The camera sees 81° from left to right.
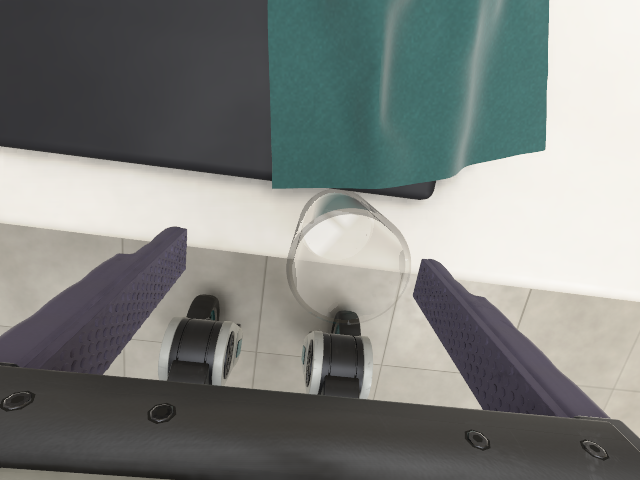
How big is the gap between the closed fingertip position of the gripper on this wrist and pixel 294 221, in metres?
0.067

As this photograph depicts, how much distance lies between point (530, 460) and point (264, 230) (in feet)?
0.728

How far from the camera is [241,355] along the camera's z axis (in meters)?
1.159

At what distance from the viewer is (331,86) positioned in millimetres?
220

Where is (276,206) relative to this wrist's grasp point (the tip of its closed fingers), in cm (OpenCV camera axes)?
(-2.3, -3.7, 5.7)

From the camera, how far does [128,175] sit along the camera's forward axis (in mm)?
254

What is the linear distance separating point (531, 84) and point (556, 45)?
2.7cm

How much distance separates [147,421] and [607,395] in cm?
163.9

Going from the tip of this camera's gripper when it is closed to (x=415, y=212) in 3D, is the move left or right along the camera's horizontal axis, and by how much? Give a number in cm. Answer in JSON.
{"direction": "right", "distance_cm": 7.8}

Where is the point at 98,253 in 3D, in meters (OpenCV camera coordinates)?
(-0.620, 0.038, 1.040)

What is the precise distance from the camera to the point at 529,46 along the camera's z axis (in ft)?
0.781

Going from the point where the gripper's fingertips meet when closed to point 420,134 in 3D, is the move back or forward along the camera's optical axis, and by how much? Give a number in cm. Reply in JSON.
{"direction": "forward", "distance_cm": 2.3}

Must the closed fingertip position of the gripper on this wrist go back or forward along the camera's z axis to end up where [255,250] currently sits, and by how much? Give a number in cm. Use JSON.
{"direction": "forward", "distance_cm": 6.9}

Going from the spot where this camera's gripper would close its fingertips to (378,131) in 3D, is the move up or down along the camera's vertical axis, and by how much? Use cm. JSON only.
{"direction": "up", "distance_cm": 7.7}

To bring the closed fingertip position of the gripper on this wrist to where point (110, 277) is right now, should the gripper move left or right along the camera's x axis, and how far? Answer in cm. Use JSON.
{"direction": "left", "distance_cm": 6.6}

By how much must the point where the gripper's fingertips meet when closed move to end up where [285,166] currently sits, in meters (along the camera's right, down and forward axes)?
(-0.013, -0.059, 0.026)

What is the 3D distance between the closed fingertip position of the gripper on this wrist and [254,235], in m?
0.076

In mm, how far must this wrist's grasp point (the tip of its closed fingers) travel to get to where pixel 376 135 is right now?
87

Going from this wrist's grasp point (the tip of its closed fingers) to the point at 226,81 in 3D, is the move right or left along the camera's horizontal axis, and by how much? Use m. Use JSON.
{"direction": "left", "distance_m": 0.046}

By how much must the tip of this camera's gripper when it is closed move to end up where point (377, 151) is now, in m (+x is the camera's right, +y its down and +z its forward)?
(0.043, -0.067, 0.017)
